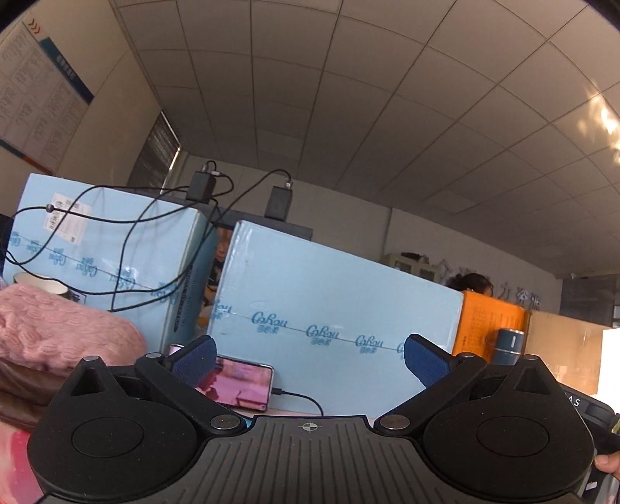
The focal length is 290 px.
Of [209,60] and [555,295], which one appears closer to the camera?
[209,60]

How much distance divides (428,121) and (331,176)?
187.8 cm

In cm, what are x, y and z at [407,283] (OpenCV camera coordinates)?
(17.2, 2.9, 49.8)

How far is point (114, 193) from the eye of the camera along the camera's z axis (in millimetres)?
402

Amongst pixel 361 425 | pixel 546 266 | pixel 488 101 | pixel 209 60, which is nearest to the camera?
pixel 361 425

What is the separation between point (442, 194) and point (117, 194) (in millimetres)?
3692

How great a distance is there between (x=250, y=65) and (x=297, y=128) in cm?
99.9

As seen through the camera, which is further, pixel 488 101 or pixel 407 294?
pixel 488 101

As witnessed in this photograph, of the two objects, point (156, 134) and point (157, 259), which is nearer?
point (157, 259)

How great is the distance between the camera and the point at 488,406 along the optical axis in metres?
0.059

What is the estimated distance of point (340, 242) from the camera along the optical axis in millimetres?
4240

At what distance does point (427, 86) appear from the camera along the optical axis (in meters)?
1.753

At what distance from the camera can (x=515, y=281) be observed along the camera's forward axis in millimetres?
4339

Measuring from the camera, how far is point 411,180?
3.332m

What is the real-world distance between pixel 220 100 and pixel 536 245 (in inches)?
194.78

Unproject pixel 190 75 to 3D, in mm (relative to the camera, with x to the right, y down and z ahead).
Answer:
(-1172, -1858, 2175)

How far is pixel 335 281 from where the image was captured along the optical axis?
45.6cm

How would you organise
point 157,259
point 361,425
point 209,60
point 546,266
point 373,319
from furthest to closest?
1. point 546,266
2. point 209,60
3. point 373,319
4. point 157,259
5. point 361,425

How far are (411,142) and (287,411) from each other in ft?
9.173

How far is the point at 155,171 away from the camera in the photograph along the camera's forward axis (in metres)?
3.387

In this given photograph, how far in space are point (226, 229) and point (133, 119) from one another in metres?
2.899

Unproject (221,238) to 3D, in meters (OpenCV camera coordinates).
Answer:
(-0.183, -0.059, 0.574)

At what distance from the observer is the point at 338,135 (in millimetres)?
2824
